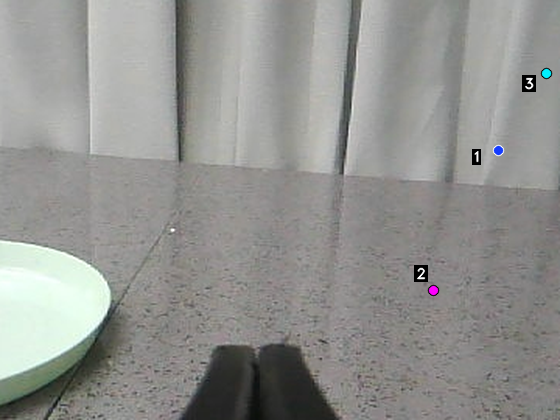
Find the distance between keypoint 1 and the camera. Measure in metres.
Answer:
about 0.769 m
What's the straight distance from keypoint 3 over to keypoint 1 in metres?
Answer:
about 0.084 m
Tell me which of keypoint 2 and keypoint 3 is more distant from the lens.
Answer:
keypoint 3
